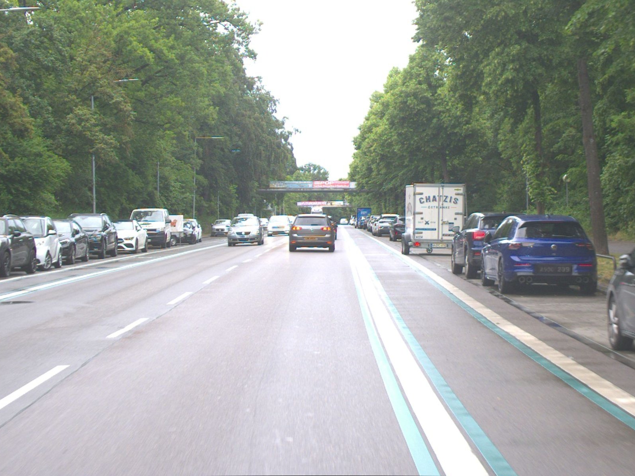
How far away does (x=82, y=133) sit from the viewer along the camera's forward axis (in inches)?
2433

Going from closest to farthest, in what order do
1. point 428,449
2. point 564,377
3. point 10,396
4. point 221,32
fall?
1. point 428,449
2. point 10,396
3. point 564,377
4. point 221,32

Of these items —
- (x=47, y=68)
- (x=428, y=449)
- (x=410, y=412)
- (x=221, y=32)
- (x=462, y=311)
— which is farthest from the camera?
(x=221, y=32)

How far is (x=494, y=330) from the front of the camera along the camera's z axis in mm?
17084

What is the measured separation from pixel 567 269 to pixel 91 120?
40.4m

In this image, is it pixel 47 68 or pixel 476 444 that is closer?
pixel 476 444

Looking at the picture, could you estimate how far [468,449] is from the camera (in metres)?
8.60

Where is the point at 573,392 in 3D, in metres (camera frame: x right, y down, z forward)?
(2.12, 1.28, 11.30)

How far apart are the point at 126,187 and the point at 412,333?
201 ft

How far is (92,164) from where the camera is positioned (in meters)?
63.7

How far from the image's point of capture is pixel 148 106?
73852mm

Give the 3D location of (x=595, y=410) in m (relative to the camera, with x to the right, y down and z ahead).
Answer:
(2.10, 1.29, 10.26)

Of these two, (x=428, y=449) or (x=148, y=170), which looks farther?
(x=148, y=170)

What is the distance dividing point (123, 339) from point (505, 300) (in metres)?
8.90

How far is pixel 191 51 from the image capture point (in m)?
72.8

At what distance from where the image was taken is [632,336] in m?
14.7

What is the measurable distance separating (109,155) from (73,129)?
2.15m

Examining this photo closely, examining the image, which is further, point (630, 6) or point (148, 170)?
point (148, 170)

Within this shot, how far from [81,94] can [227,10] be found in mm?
15149

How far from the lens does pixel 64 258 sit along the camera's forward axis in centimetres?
3892

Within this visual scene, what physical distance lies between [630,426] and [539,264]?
14859 mm

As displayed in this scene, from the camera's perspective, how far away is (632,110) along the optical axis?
176 ft

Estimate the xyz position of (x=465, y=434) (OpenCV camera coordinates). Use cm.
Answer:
(99, 131, 912)
